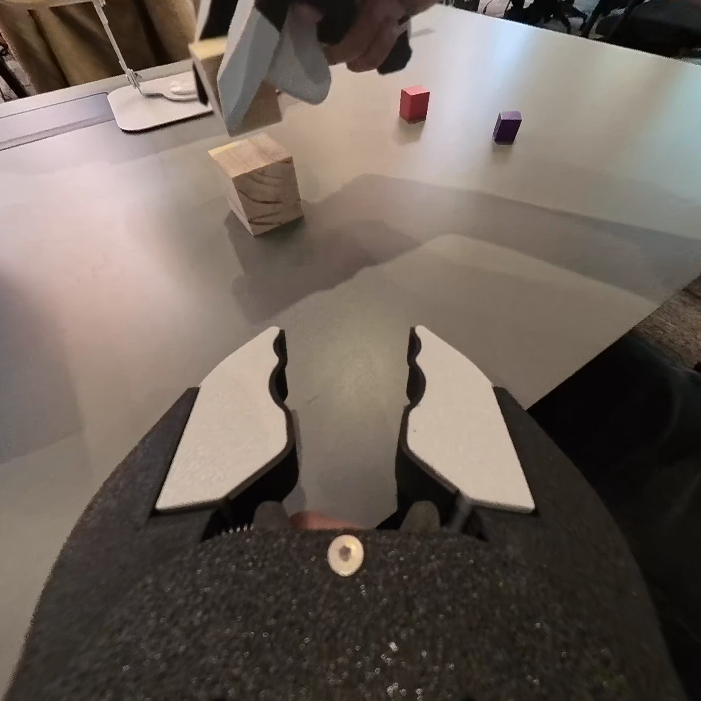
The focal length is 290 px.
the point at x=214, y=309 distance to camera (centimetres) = 21
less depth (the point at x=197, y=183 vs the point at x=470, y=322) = point at x=470, y=322
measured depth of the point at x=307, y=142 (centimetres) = 34
